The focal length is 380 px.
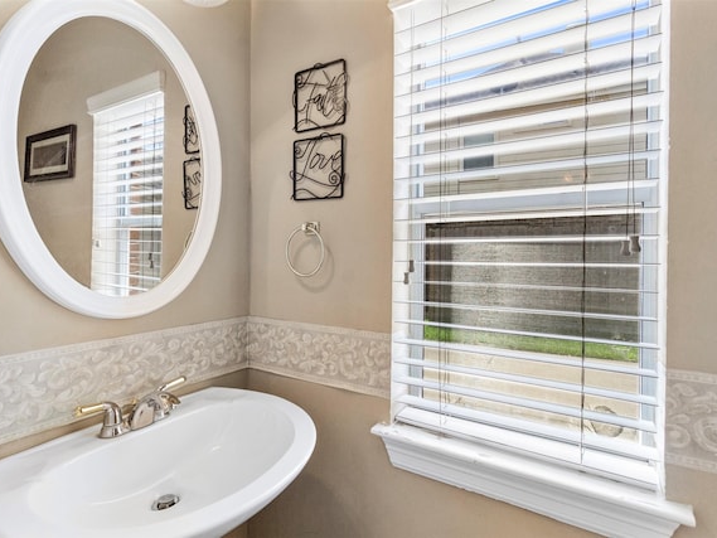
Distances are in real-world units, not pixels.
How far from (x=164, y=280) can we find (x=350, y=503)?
0.89m

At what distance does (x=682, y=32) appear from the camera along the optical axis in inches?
29.8

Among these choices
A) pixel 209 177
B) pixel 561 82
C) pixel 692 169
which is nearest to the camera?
pixel 692 169

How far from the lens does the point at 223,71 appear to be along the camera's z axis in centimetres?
131

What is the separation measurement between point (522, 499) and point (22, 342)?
124 centimetres

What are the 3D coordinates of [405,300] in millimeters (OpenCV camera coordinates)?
(137, 92, 1111)

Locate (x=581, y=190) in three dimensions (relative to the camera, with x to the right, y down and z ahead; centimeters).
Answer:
(52, -18, 88)

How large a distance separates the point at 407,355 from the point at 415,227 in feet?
1.27

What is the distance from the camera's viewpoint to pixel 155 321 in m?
1.14

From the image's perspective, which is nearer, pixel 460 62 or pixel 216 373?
pixel 460 62

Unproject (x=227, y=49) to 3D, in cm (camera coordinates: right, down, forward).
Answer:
(-45, -76, 132)

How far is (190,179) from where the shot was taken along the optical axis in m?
1.22

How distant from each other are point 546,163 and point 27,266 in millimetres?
1225

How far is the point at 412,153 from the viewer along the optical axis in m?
1.13

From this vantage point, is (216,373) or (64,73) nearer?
(64,73)

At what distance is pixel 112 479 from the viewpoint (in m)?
0.93

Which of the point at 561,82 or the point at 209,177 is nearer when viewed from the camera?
the point at 561,82

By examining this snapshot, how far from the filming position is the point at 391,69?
1.08 metres

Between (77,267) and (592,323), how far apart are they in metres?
1.29

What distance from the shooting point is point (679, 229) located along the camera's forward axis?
2.50 feet

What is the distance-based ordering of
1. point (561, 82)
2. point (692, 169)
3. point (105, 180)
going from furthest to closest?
1. point (105, 180)
2. point (561, 82)
3. point (692, 169)

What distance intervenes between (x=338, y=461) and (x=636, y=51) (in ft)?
4.37

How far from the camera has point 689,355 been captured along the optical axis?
76 centimetres
